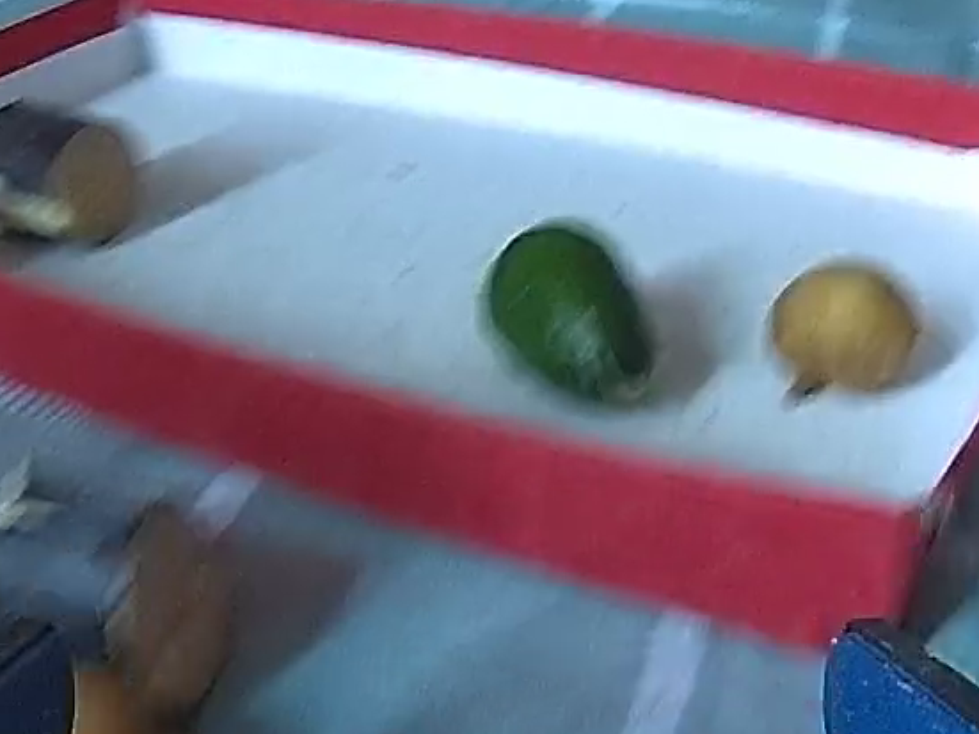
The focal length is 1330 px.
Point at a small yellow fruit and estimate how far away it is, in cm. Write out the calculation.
Position in the image: (843, 327)
Edges: (770, 334), (919, 321)
Size in the image = sqrt((919 - 770)**2 + (334 - 321)**2) = 150 px
Physical size ~ 3.0 cm
Depth = focal length * physical size / size in the image = 1330 * 3.0 / 150 = 26.6 cm
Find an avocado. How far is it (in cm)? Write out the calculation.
Position in the image: (557, 303)
Edges: (515, 237), (626, 404)
Size in the image = sqrt((626 - 515)**2 + (404 - 237)**2) = 201 px
Physical size ~ 4.1 cm
Depth = focal length * physical size / size in the image = 1330 * 4.1 / 201 = 27.1 cm
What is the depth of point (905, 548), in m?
0.186
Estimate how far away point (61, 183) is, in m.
0.314
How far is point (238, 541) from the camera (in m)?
0.236
